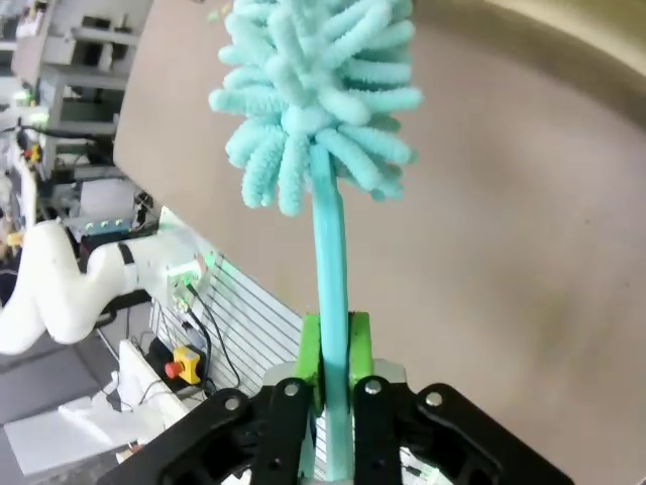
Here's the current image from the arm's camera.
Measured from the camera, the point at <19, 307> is 55 centimeters away.
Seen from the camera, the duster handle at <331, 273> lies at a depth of 12 centimeters.
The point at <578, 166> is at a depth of 30 centimeters.
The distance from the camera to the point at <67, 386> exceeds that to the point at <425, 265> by 263 centimeters.
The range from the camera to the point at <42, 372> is 301 centimeters.
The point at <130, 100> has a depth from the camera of 70 centimeters.
